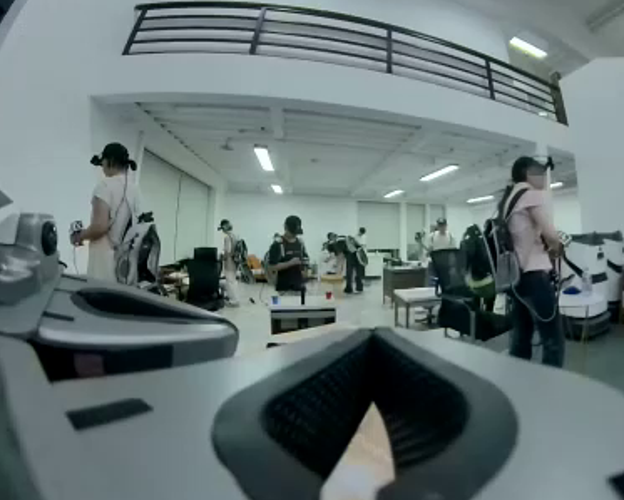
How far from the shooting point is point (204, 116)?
3058 millimetres

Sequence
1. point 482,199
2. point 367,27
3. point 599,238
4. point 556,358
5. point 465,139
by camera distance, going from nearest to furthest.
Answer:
point 556,358 → point 599,238 → point 367,27 → point 465,139 → point 482,199

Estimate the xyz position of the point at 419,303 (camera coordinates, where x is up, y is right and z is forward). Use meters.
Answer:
(-0.558, 1.026, 2.357)

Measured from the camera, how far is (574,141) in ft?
7.267

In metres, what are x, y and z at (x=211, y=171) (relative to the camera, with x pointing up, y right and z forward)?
(1.737, -2.386, 5.733)

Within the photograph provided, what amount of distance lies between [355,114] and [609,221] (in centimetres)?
364.4

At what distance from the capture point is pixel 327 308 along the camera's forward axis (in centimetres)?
231.9

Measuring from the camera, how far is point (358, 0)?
7.366 feet

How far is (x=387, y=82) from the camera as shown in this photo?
2.155m

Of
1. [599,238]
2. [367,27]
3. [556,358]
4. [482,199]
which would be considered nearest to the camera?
[556,358]

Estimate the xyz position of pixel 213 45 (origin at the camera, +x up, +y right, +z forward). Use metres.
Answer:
(2.118, -1.207, 2.227)

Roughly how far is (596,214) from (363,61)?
3.772 meters

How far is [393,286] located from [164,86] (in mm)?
4525

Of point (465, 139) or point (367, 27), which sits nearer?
point (367, 27)

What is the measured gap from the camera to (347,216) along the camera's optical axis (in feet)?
19.706

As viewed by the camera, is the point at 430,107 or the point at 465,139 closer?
the point at 430,107

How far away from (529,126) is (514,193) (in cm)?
245.2

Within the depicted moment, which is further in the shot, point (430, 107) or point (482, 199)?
point (482, 199)

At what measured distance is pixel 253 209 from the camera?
20.252 feet

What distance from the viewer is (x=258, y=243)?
6.296 metres

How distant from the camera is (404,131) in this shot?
10.107 ft

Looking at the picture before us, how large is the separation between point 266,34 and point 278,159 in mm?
2541

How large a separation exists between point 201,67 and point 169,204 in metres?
2.944
